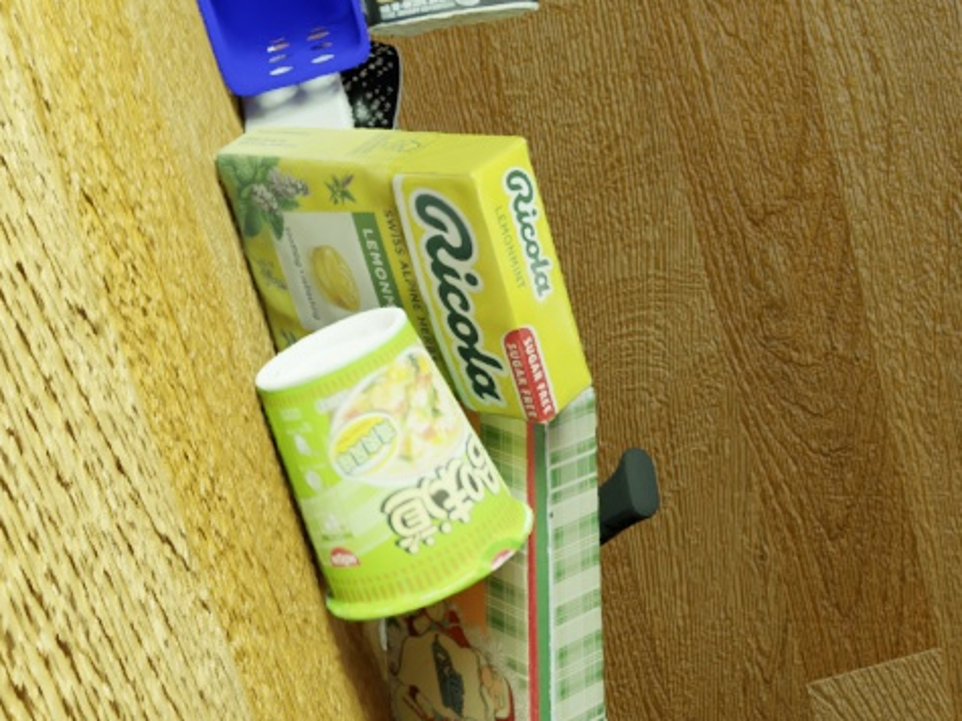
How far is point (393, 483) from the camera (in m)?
0.748
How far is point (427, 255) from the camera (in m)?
0.811
